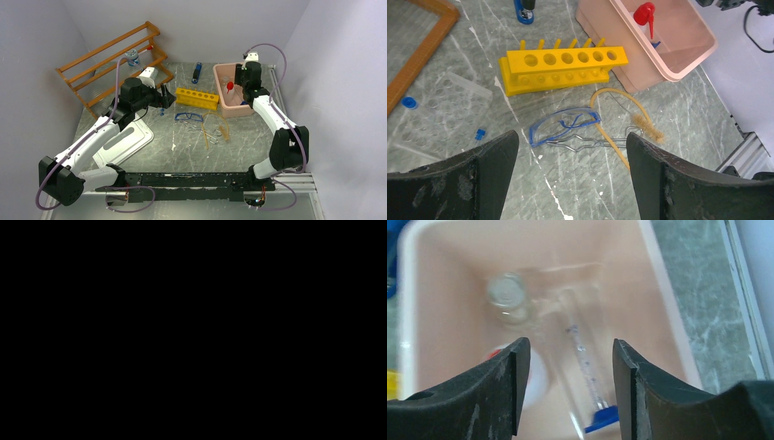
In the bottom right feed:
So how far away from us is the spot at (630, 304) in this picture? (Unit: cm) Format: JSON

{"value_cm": 30.8}

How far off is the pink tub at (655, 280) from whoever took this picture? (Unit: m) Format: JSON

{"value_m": 0.240}

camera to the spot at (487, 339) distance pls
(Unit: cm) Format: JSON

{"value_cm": 35.0}

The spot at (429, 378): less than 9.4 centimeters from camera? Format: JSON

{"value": false}

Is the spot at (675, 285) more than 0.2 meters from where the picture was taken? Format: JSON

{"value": true}

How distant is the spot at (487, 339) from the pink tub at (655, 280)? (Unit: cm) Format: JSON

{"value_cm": 21.8}

